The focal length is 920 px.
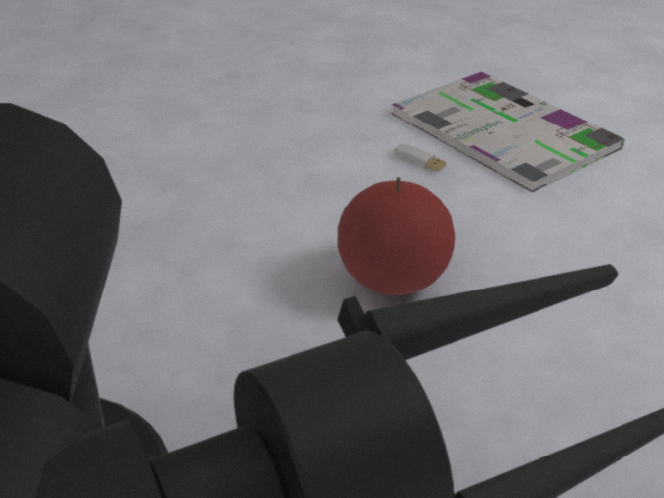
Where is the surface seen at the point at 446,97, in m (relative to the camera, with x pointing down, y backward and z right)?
(-0.139, -0.845, 0.105)

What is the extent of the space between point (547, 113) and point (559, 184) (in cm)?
10.7

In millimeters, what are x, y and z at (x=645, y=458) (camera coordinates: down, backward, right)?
(116, -503, 173)

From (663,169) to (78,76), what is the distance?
547mm

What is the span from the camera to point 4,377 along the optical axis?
333 millimetres

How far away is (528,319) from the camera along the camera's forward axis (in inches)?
23.64

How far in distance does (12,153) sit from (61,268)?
5.6 centimetres

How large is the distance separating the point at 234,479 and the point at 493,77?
0.642 metres

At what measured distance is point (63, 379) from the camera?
33.4 centimetres

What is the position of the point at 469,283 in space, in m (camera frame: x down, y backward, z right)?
(0.023, -0.632, 0.095)

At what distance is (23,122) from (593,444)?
26.3 centimetres

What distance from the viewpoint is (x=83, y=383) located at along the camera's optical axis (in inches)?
15.68

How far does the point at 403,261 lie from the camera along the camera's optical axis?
1.897ft

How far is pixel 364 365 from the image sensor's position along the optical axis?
0.330 metres

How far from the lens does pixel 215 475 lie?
0.317m

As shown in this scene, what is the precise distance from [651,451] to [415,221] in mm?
193

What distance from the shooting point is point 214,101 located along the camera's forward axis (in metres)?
0.858

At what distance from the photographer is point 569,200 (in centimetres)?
72.0
